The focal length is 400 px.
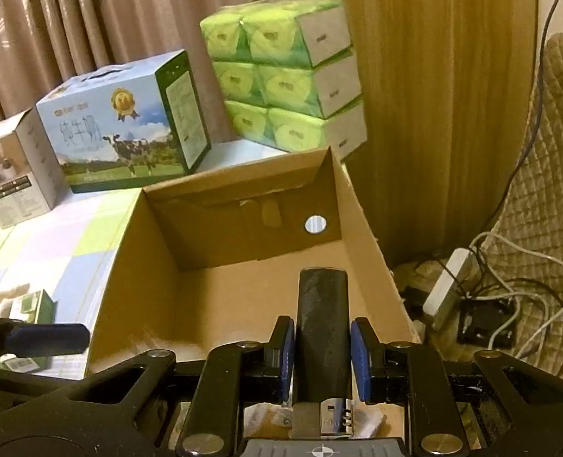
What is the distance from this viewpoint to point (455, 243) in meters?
0.960

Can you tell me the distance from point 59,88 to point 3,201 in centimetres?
24.2

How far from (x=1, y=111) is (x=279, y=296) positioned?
1656mm

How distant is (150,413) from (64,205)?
2.489 ft

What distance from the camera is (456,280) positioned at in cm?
71.4

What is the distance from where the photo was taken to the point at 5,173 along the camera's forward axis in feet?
2.076

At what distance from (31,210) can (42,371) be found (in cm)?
39.8

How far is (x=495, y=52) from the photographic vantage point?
67.9cm

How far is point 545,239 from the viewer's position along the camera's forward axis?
651mm

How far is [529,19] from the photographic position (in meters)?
0.630

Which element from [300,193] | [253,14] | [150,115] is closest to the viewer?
[300,193]

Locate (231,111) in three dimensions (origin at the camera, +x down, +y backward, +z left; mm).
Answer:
(-219, -742, 96)

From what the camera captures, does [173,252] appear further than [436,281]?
No

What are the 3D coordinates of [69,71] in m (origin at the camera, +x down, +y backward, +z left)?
(-0.602, -1.349, 0.838)

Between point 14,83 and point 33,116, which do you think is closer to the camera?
point 33,116

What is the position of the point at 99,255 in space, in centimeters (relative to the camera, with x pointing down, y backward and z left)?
(4.0, -56.7, 27.4)

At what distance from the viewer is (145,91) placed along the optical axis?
0.577 meters

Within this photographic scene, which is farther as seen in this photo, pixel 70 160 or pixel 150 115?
pixel 70 160

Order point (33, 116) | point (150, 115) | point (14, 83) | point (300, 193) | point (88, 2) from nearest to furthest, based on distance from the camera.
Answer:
point (300, 193) → point (150, 115) → point (33, 116) → point (88, 2) → point (14, 83)

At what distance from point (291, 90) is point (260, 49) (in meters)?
0.081

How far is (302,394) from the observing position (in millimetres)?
116

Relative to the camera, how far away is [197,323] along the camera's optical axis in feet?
1.398

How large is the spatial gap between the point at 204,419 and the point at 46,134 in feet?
2.743
